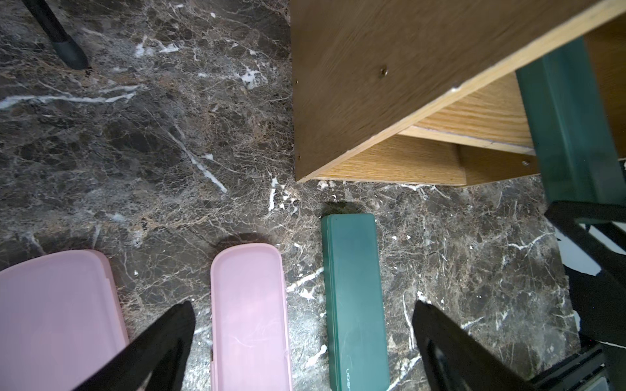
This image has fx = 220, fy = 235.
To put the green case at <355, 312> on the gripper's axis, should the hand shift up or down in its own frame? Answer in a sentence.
It's down in the gripper's frame.

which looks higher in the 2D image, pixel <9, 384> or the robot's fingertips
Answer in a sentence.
In the 2D image, the robot's fingertips appear higher than pixel <9, 384>.

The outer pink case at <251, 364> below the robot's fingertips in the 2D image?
Yes.

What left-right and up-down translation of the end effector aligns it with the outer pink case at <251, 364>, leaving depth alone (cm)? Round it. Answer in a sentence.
Move 6 centimetres left and 15 centimetres down.

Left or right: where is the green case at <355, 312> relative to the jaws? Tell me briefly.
The green case at <355, 312>? right.

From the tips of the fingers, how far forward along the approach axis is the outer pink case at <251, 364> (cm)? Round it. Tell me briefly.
Estimated 6 centimetres.

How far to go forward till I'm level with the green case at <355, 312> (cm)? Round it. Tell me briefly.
11 centimetres forward.

